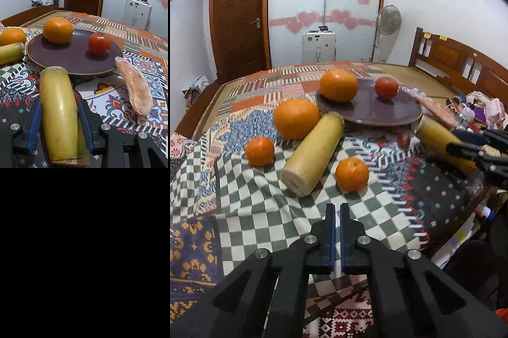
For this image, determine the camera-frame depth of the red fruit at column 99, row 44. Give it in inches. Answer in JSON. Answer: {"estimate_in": 9.0}
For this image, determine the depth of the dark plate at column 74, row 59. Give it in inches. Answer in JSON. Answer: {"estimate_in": 9.3}
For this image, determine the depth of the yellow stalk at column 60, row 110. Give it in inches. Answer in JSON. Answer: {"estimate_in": 4.5}
